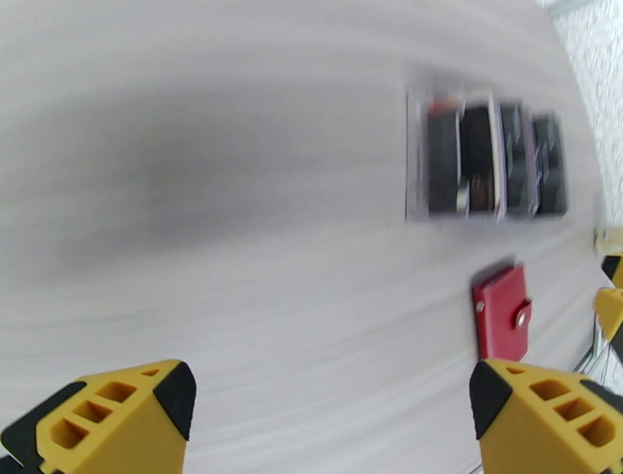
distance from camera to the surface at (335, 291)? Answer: About 21.2 cm.
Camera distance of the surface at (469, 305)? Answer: About 26.6 cm.
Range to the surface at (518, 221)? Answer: About 31.0 cm.
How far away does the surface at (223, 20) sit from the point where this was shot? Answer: About 18.9 cm.
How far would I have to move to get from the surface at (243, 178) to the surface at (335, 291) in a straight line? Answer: About 9.2 cm.
